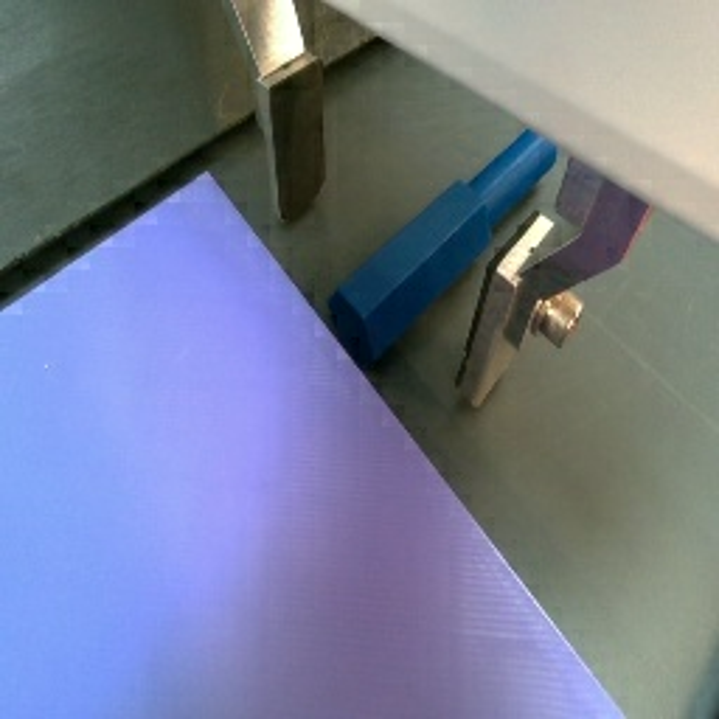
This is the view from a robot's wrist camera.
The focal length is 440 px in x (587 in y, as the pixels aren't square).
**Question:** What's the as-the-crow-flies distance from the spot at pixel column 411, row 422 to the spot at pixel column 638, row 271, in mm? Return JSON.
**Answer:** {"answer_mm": 96}

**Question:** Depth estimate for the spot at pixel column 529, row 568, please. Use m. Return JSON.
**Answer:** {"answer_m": 0.114}

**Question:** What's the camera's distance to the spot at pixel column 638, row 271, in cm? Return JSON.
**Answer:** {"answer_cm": 15.6}

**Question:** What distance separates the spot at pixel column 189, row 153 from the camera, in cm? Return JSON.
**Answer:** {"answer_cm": 17.8}

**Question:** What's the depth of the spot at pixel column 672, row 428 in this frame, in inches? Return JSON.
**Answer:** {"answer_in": 5.1}

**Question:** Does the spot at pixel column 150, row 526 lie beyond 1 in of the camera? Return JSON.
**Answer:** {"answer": true}

